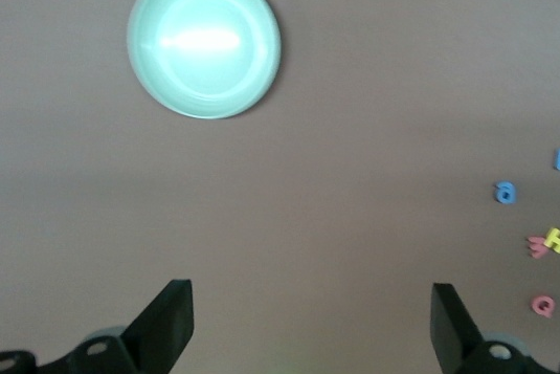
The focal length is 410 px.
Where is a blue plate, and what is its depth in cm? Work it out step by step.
Pixel: (203, 31)
Edges: (128, 42), (280, 42)
Apparent span = 280 − 128 = 152 px
Real span ≈ 20.5 cm
Depth = focal length × real span / apparent span = 410 × 20.5 / 152 = 55.3 cm
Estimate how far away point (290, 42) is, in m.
0.570
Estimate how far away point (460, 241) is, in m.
0.628
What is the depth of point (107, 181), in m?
0.608
